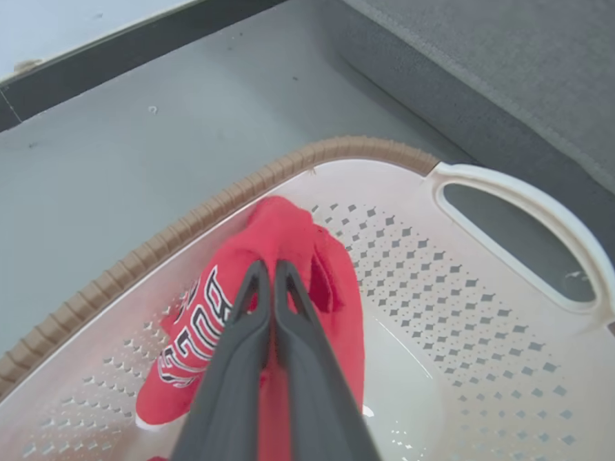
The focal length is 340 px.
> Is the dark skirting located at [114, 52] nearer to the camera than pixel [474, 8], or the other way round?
pixel [474, 8]
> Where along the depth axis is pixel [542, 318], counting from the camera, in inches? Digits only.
7.3
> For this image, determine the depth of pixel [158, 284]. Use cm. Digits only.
16.4
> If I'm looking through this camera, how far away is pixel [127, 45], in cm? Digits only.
36.1
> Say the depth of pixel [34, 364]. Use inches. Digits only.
5.1
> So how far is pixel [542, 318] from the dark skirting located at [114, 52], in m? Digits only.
0.454
